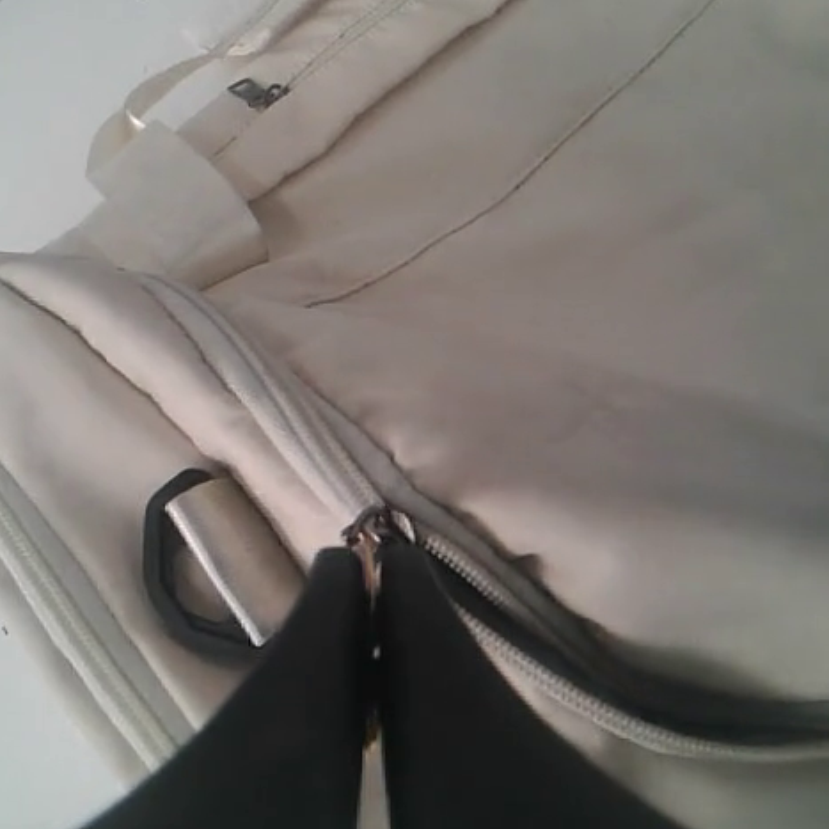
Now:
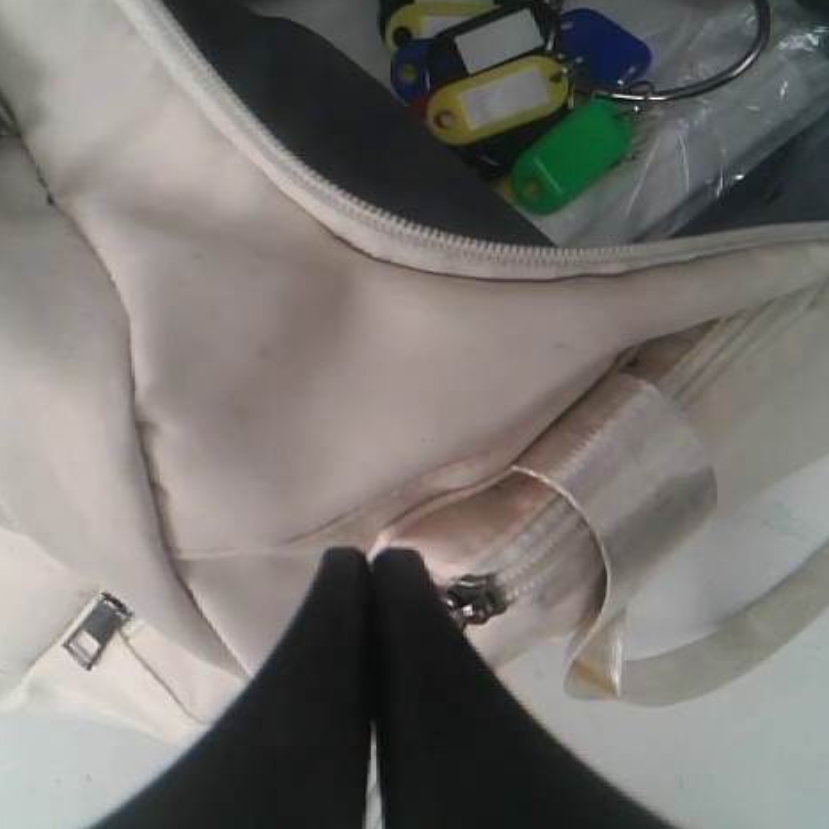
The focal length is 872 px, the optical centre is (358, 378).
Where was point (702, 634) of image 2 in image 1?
out of view
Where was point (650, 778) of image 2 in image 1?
out of view
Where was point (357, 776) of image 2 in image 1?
on the gripper
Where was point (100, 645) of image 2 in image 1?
out of view
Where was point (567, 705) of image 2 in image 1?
out of view
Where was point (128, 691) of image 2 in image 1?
out of view
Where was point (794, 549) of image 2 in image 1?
out of view
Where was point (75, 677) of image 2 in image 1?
out of view
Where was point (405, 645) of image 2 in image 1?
on the gripper
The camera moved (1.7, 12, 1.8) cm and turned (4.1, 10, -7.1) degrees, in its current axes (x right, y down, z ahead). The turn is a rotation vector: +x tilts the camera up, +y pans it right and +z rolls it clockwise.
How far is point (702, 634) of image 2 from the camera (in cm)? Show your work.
Match in image 1: out of view, so can't triangulate
Estimated depth ≈ 31.2 cm
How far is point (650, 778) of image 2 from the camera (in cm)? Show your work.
Match in image 1: out of view, so can't triangulate
Estimated depth ≈ 29.2 cm
